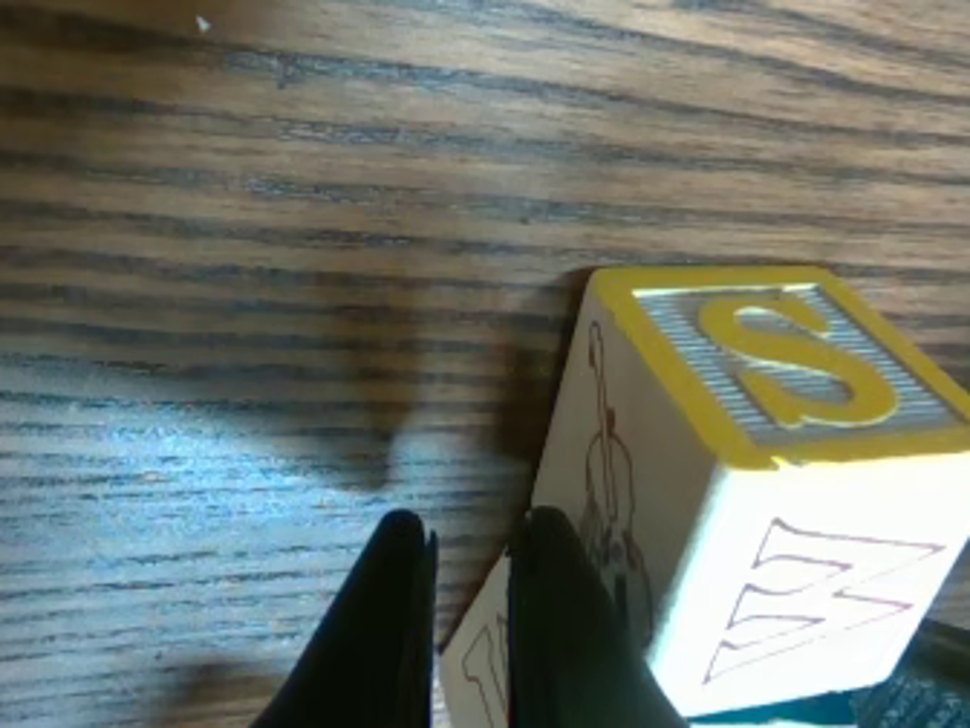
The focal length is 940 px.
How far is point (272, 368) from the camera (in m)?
0.091
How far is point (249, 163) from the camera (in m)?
0.080
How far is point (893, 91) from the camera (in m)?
0.093
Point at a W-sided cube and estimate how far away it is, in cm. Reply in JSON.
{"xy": [775, 466], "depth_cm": 7.2}
